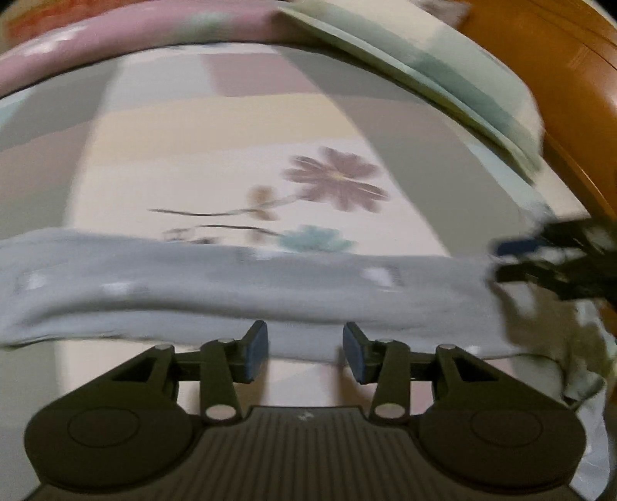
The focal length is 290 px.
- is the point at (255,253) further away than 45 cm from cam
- Nope
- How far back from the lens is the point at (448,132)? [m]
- 0.448 m
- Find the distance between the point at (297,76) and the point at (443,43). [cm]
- 33.8 cm
